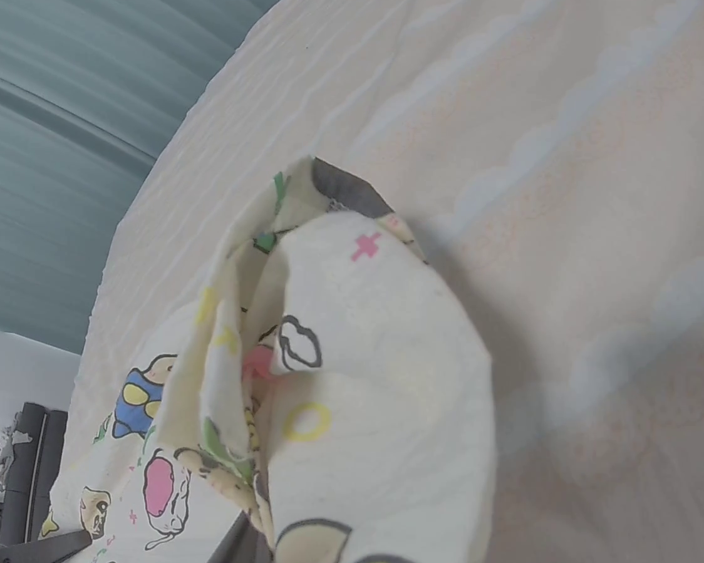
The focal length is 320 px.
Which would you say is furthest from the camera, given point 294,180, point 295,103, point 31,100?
point 31,100

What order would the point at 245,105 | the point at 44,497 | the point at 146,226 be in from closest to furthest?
the point at 245,105, the point at 146,226, the point at 44,497

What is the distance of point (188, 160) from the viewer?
0.57 m

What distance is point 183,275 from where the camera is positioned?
30.7cm

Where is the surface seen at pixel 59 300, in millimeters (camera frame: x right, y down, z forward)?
(-1766, 55, 1479)

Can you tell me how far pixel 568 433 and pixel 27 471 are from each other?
7.633ft

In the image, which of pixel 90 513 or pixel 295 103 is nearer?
pixel 90 513

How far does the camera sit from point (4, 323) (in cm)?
134.8

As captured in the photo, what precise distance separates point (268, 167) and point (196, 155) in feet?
1.15

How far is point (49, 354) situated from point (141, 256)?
2.05 meters

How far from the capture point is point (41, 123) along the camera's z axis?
37.40 inches

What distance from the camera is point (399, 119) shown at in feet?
0.56

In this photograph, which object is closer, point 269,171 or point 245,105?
point 269,171

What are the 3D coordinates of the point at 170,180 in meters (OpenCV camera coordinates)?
(-0.377, -0.229, 0.618)

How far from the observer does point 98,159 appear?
3.867ft

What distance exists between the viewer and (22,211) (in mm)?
1102

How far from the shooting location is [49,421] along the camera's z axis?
1.33 metres

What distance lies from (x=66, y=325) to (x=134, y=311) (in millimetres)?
1973

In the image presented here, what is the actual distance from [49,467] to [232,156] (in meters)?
2.16

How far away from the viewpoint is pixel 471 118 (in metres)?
0.14

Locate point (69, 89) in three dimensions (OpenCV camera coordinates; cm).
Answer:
(-110.7, -87.8, 94.7)

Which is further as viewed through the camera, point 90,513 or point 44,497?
point 44,497

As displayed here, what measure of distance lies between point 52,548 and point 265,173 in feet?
1.09
